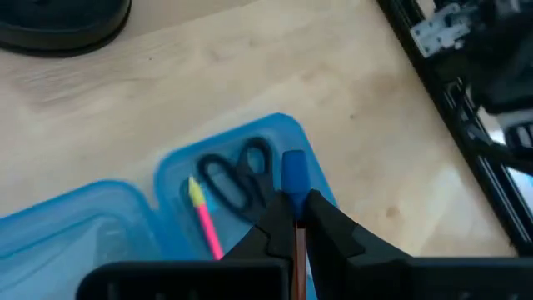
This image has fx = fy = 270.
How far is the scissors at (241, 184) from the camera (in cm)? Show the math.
Physical size ≈ 6.1 cm
Edges: (214, 195), (272, 173)
Apparent size = √((272 - 214)² + (195 - 173)²) = 62 px
Depth = focal length × physical size / apparent size = 270 × 6.1 / 62 = 26.6 cm
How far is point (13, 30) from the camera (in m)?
0.178
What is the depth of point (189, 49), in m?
0.258
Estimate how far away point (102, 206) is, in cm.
19.6
